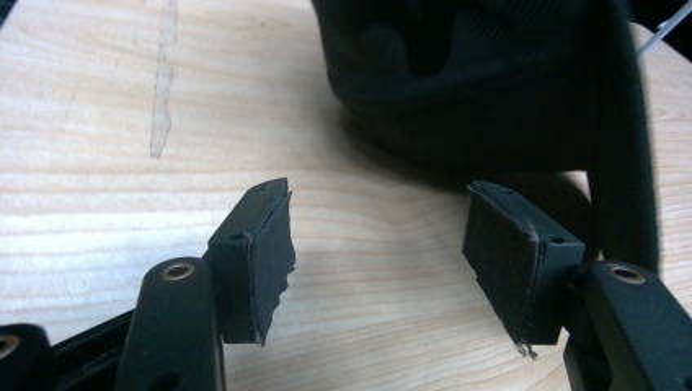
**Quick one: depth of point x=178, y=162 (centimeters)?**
In this image, the depth of point x=178, y=162 is roughly 16.9 centimeters.

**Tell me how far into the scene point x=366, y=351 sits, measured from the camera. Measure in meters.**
Point x=366, y=351 has a depth from the camera of 0.141 meters.

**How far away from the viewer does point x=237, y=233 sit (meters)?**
The distance from the camera to point x=237, y=233 is 0.074 meters.

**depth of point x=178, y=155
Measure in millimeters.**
The camera sees point x=178, y=155 at a depth of 172 millimeters.

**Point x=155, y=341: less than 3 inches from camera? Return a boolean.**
True

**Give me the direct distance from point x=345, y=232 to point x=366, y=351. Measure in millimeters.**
From point x=345, y=232 to point x=366, y=351 it is 55 millimeters.

